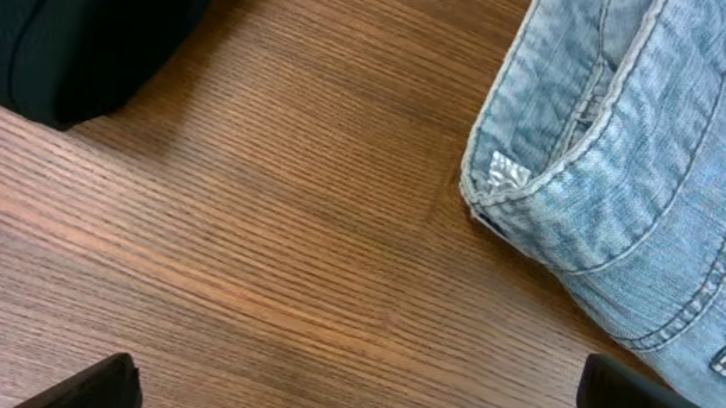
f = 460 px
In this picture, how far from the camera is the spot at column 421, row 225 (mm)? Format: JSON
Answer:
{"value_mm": 187}
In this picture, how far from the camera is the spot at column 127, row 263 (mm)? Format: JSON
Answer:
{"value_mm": 168}
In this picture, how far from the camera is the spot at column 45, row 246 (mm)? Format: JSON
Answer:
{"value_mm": 163}
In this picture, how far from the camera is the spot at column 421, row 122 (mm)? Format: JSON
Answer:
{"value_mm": 188}
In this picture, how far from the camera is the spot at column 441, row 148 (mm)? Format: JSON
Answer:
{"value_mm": 189}
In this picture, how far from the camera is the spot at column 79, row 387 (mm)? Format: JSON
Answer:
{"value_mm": 76}
